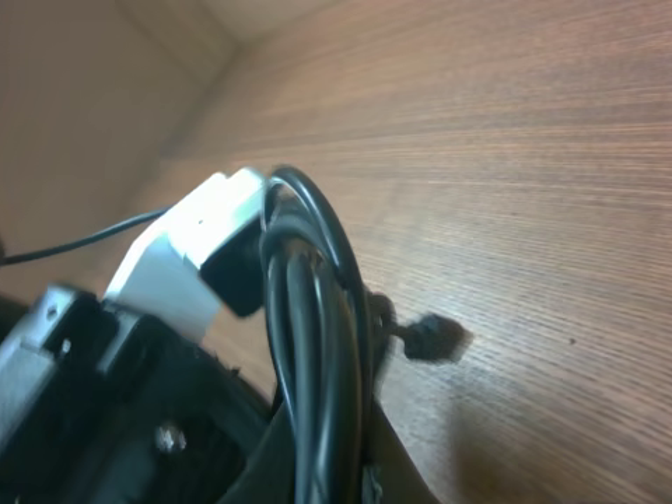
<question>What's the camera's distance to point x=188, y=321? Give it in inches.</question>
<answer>6.4 inches, roughly.</answer>
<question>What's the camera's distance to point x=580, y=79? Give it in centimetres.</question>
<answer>The depth is 27.9 centimetres.</answer>
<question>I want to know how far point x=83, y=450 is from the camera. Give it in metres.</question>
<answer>That's 0.115 metres.</answer>
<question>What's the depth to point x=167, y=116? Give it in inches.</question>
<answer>The depth is 32.4 inches.</answer>
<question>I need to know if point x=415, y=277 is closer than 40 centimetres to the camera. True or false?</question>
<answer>True</answer>
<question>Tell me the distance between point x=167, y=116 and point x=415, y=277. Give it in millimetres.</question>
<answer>Around 700 millimetres.</answer>
